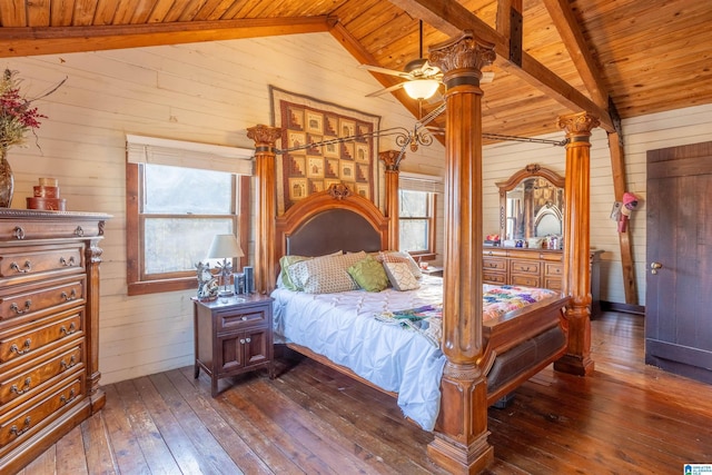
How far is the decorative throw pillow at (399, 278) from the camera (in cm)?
385.2
